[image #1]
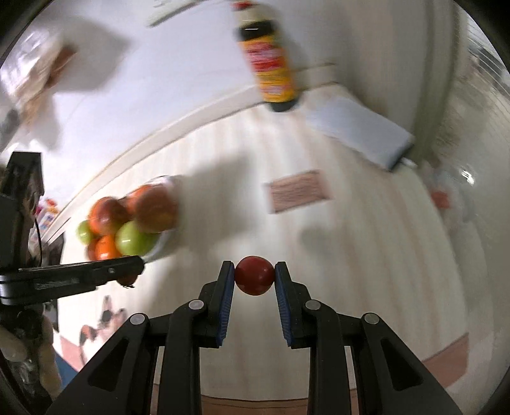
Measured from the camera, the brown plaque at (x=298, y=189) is 9.6 inches away.
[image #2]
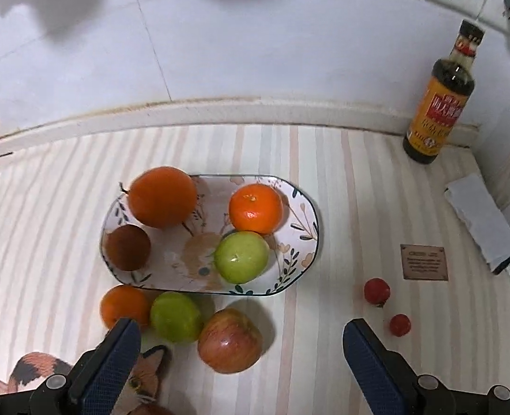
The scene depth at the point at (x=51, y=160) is 18.2 inches.
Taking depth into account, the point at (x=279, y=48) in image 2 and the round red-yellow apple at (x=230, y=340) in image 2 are 14.1 inches apart.
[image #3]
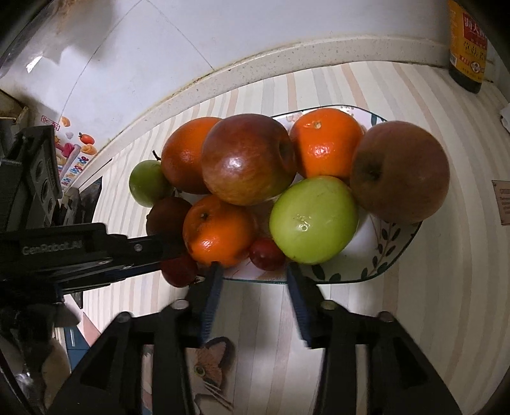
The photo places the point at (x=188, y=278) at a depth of 5.9 inches.
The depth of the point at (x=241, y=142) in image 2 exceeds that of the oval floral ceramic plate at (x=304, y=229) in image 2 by 3.9 inches.
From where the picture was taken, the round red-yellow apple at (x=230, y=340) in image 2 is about 9.6 inches away.
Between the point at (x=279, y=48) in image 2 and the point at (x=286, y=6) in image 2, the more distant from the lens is the point at (x=279, y=48) in image 2.
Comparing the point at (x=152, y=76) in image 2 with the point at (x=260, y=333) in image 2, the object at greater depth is the point at (x=152, y=76) in image 2.
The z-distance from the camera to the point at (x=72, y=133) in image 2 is 18.8 inches.
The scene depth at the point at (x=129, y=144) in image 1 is 15.1 inches.
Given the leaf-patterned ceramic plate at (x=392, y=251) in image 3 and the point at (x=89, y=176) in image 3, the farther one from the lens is the point at (x=89, y=176) in image 3.
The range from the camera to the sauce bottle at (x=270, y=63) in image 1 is 9.0 inches.
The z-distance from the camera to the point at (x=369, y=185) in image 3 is 3.4 inches.
